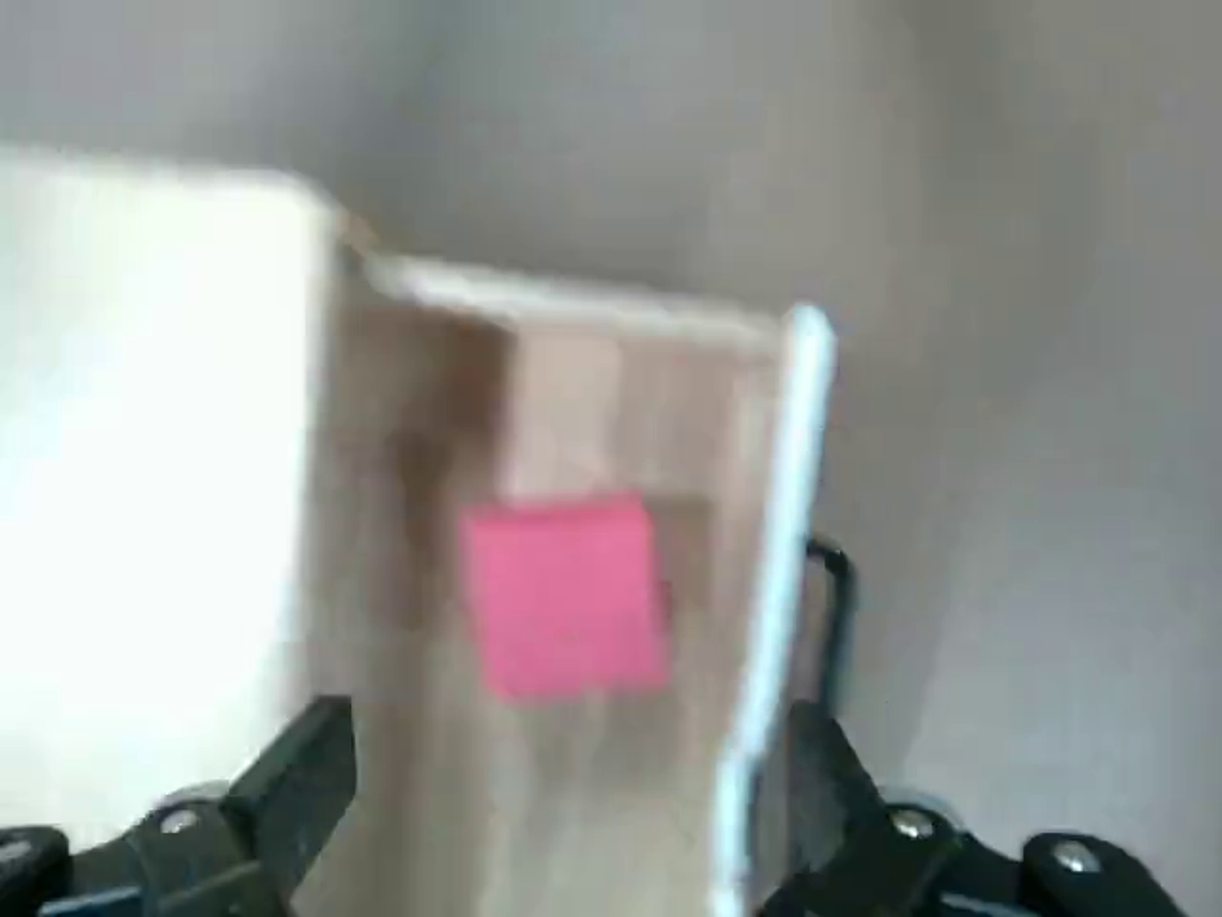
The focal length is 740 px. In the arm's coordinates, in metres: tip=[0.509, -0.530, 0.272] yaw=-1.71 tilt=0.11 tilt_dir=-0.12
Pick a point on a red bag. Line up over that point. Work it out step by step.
Red bag: at (569, 593)
Where the gripper would land: (597, 605)
Gap right in the picture ≈ -0.010 m
Gap up in the picture ≈ 0.005 m
Picture right, in the arm's axes = (cos(yaw), sin(yaw)) = (cos(-1.71), sin(-1.71)) = (-0.139, -0.990)
Picture up, in the arm's axes = (-sin(yaw), cos(yaw)) = (0.990, -0.139)
Move = gap right × picture right + gap up × picture up = -0.010 × (-0.139, -0.990) + 0.005 × (0.990, -0.139) = (0.006, 0.009) m
Goal = tip + move = (0.509, -0.530) + (0.006, 0.009) = (0.515, -0.521) m
Distance to move = √(0.006² + 0.009²) = 0.011 m
Already lined up (within 0.02 m)? 0.011 < 0.02, so yes
